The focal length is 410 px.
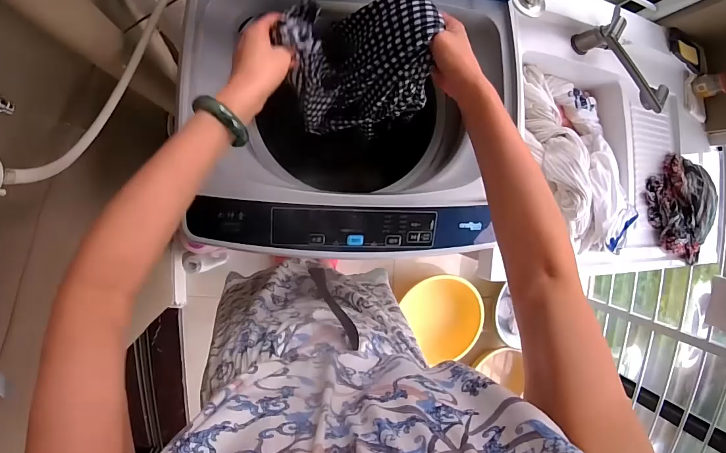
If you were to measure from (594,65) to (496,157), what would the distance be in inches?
24.40

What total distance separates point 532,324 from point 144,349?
1488 millimetres

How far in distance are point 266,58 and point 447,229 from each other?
386 mm

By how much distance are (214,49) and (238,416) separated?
1.584 feet

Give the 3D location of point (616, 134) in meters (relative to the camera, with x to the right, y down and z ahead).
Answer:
(0.637, -0.212, 0.849)

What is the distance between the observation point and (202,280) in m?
1.435

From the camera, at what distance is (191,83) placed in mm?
521

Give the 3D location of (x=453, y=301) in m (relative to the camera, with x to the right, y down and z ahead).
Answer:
(0.318, 0.262, 1.386)

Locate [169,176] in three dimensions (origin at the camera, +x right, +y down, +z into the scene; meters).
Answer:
(-0.167, -0.042, 0.321)

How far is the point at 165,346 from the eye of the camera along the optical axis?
136.1 centimetres

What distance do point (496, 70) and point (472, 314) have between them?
999 millimetres

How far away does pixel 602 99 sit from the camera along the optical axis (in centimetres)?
88.0

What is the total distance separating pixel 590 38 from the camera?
0.685 m

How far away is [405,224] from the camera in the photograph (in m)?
0.608

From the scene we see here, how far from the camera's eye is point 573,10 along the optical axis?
0.752 metres

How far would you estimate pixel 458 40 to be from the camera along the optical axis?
1.386ft

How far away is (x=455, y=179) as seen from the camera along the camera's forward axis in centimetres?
62.7
